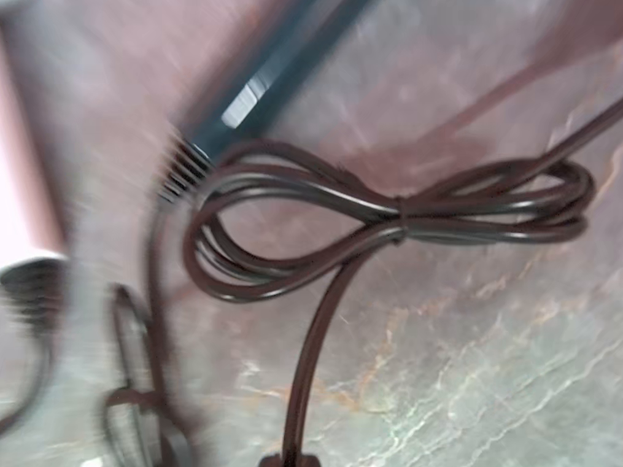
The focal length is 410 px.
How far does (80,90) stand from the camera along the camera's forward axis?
20.9cm

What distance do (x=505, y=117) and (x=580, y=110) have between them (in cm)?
2.7

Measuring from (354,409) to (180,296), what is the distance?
86 mm

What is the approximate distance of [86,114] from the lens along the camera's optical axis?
20.6 centimetres

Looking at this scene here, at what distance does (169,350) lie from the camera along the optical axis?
17.4 cm

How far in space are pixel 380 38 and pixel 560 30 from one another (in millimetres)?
72

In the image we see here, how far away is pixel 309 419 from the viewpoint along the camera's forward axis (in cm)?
16.0

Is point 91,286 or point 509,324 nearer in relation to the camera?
point 509,324

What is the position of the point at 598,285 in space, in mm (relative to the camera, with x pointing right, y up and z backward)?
(104, -18, -155)

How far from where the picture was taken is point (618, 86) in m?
0.17

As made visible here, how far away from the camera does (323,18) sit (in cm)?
16.0

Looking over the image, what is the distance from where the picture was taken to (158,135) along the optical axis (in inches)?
7.74

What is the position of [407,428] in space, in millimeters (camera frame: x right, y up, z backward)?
(36, -68, -154)

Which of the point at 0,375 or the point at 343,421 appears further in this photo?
the point at 0,375

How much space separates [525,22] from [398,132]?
0.07 metres

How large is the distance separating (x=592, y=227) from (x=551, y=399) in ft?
0.20

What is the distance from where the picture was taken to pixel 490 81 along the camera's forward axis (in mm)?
177

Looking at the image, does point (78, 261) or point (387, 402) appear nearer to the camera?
point (387, 402)

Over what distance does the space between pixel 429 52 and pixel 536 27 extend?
0.141 feet

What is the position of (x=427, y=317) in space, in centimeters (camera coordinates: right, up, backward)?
(4.4, -3.0, -16.1)

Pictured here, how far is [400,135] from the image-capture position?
178mm
